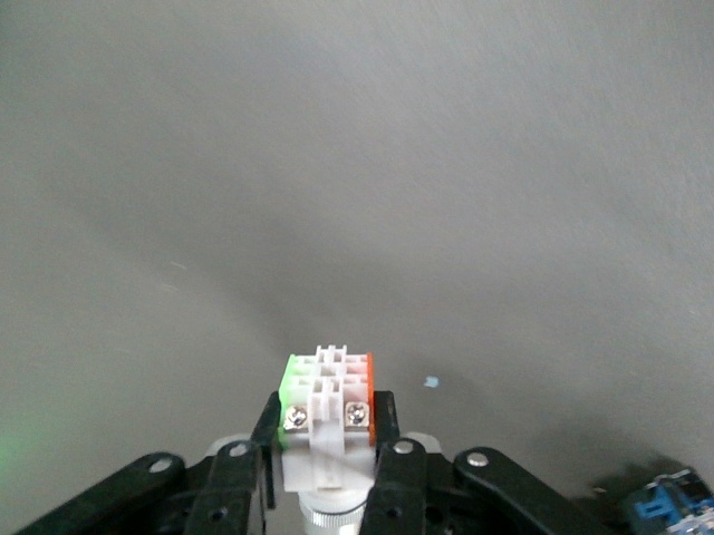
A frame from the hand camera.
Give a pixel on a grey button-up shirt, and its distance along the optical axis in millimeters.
Not in this picture.
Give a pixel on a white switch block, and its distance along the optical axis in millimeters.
(327, 401), 131 mm
